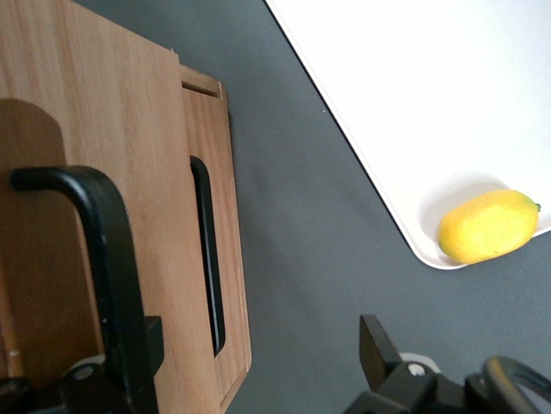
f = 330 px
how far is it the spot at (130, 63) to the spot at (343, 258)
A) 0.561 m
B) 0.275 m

B)

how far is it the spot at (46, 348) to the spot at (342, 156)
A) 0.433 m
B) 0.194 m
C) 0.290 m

C)

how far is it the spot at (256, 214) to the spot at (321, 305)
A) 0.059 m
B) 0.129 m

B)

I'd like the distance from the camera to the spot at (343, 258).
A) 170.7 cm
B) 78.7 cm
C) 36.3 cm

C)

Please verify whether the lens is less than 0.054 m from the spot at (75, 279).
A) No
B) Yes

A)

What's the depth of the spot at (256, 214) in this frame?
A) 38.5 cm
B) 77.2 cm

A)

